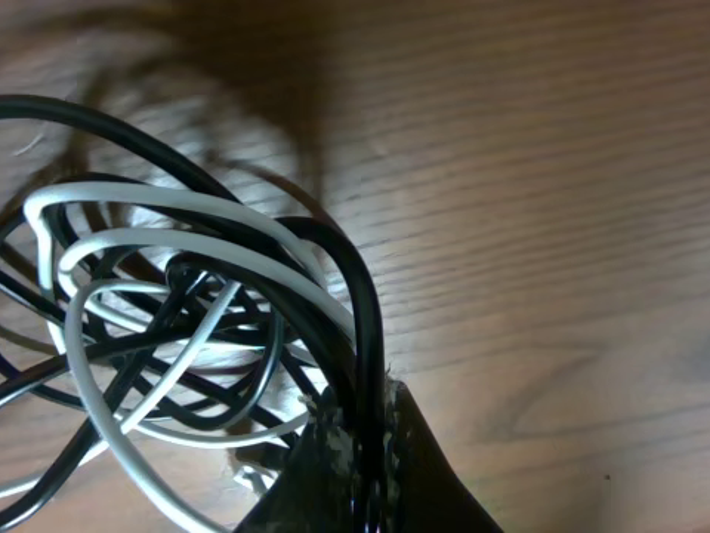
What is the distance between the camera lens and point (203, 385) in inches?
5.90

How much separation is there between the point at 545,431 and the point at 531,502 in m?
0.055

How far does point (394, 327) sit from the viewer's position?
16.5 centimetres

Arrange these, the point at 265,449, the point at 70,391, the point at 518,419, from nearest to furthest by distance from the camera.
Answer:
the point at 70,391 < the point at 265,449 < the point at 518,419

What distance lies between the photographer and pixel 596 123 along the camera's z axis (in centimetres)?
14.0

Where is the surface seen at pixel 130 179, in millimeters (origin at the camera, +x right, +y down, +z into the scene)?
(-57, -22, 122)

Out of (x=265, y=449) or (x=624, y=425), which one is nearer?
(x=265, y=449)

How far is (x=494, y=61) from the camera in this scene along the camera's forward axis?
4.94 inches

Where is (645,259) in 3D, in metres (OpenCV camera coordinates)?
(0.105, -0.002, 0.172)

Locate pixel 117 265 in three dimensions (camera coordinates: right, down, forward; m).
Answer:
(-0.065, 0.000, 0.132)

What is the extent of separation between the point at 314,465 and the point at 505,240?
11.0 cm

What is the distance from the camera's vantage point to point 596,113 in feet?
0.455

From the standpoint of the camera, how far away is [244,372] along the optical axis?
0.160 m

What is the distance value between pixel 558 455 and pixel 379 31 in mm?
203

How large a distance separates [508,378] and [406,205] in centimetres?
9.1

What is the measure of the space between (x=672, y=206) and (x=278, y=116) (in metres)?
0.135

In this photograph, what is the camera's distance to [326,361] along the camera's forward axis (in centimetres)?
9.4

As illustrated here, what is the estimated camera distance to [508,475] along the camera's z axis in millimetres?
225

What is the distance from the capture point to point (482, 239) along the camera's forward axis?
0.154 meters

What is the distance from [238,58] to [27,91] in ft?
0.159

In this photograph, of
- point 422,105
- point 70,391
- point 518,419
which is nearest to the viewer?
point 422,105

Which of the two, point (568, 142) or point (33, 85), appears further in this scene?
point (568, 142)

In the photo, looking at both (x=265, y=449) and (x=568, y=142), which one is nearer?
(x=568, y=142)
